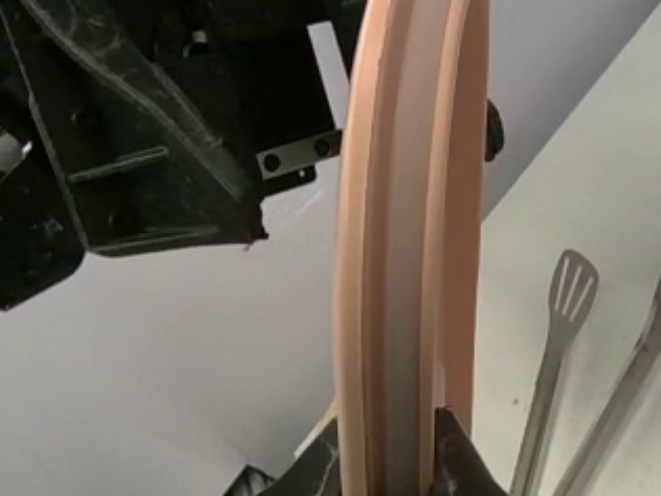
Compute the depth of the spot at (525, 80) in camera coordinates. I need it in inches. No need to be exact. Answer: The depth is 35 inches.
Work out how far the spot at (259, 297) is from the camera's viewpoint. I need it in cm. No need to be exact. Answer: It's 88 centimetres away.
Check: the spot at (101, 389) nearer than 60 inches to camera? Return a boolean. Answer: True
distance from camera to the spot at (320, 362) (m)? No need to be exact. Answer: Its depth is about 0.91 metres.
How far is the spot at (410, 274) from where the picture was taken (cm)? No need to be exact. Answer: 9 centimetres, roughly.
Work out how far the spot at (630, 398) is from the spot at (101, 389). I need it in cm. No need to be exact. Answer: Approximately 56 centimetres.
